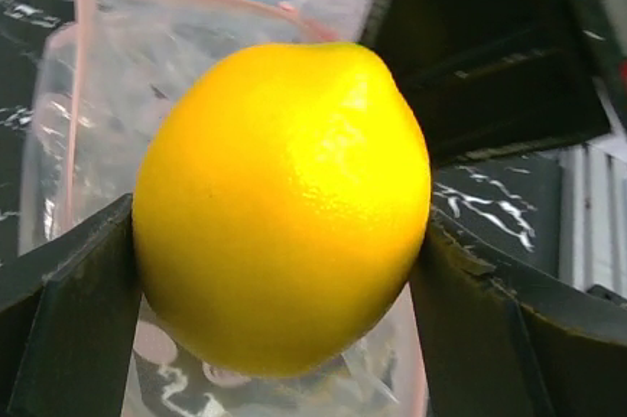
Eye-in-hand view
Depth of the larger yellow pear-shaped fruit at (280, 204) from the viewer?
approx. 10.5 cm
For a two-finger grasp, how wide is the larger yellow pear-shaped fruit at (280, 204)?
approx. 6.3 cm
